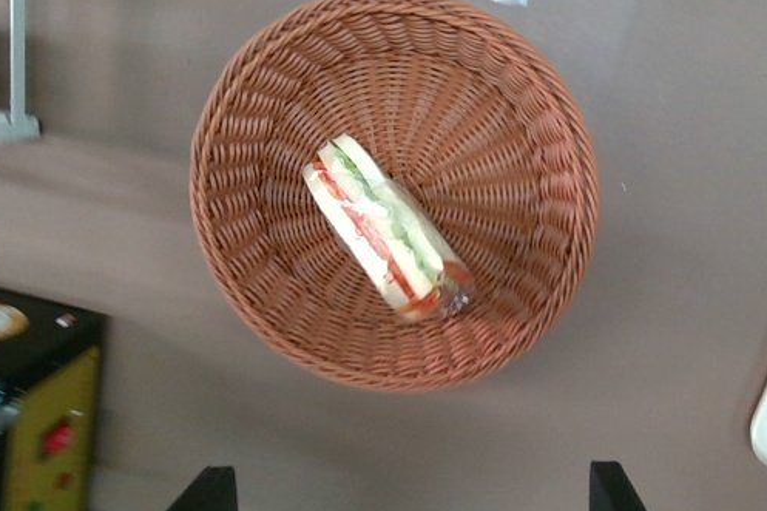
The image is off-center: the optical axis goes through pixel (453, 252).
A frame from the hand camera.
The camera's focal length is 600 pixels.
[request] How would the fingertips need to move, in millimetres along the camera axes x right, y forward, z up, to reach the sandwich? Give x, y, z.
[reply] -18, 217, 49
